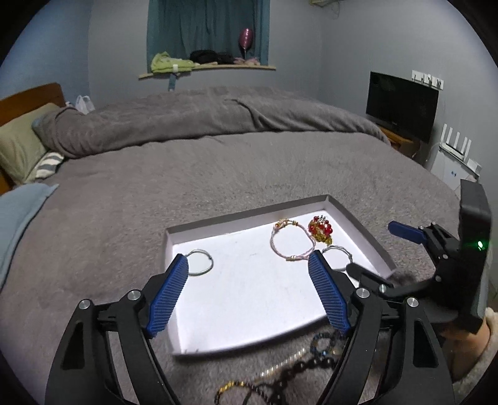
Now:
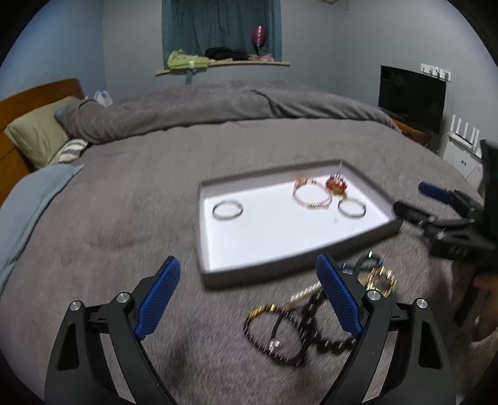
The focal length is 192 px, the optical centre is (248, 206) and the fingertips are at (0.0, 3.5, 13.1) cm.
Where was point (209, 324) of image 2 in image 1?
[181, 396]
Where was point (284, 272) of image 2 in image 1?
[255, 347]
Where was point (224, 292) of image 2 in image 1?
[194, 364]
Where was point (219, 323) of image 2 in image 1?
[191, 396]
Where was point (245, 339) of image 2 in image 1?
out of view
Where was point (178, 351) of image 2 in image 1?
out of view
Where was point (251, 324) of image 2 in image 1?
[221, 397]
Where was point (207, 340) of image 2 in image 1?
out of view
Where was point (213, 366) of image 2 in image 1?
out of view
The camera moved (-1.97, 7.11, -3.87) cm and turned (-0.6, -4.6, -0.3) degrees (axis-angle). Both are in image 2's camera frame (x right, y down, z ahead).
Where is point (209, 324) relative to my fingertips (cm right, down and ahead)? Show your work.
In image 1: (181, 396)
Lens distortion: too large to triangulate
Depth ≈ 15.4 cm
Right of the camera ≈ -3.7 cm
Down from the camera ≈ 11.2 cm
Offset = (right, down, depth) - fingertips = (-3.7, 11.2, 15.4) - (0.0, 3.5, 13.1) = (-3.7, 7.7, 2.3) cm
Between the fingers? no
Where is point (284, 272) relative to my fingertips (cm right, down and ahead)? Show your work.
In image 1: (255, 347)
Lens distortion: too large to triangulate
Depth ≈ 19.7 cm
Right of the camera ≈ 3.8 cm
Down from the camera ≈ 7.2 cm
Offset = (right, down, depth) - fingertips = (3.8, 7.2, 19.7) - (0.0, 3.5, 13.1) = (3.8, 3.7, 6.6) cm
Between the fingers? no
